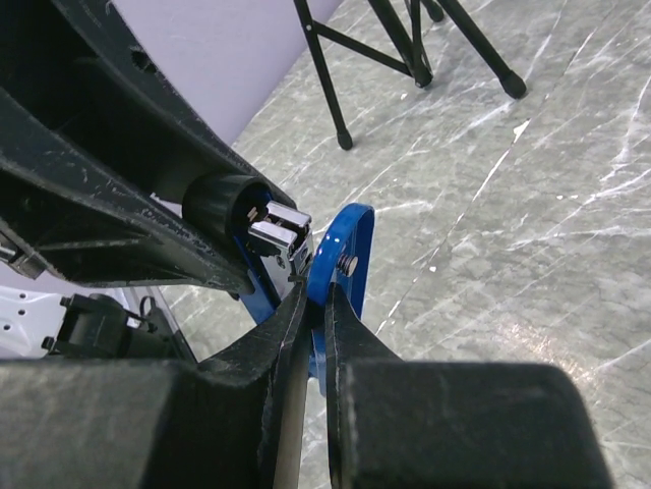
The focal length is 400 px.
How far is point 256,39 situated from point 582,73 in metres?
0.566

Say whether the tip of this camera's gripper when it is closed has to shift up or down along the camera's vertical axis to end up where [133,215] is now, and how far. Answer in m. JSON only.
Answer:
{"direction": "up", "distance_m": 0.027}

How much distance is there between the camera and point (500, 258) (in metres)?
0.338

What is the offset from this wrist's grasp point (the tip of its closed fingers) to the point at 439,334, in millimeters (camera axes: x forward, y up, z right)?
(189, -59, 96)

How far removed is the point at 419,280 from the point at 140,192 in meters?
0.288

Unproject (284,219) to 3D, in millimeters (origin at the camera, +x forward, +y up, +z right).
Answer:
(135, 8, -16)

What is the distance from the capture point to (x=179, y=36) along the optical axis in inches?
26.23

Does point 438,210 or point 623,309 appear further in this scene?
point 438,210

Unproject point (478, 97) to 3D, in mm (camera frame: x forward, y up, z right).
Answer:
(439, 160, 161)

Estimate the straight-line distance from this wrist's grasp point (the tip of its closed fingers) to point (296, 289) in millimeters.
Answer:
18

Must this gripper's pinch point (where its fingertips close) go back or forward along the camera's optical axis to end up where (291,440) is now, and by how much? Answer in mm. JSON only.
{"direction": "back", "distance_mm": 73}

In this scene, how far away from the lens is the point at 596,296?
28.2 centimetres

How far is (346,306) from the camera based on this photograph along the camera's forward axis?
0.117 meters

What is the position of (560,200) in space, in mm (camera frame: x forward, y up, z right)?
(331, 35, 190)

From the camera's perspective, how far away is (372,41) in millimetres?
627

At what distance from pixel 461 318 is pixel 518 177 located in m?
0.140

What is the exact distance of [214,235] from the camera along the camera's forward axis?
138 mm

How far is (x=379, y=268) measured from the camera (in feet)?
1.340

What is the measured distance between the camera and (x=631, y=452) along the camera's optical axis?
234 millimetres

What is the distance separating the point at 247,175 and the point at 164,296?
55.3cm

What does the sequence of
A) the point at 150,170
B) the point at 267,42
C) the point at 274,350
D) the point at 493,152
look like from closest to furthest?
the point at 274,350 < the point at 150,170 < the point at 493,152 < the point at 267,42

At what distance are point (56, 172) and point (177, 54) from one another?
26.01 inches

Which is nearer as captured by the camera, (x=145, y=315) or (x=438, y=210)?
(x=438, y=210)

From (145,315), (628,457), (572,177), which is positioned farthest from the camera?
(145,315)

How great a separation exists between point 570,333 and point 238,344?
10.74 inches

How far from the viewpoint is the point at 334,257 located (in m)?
0.121
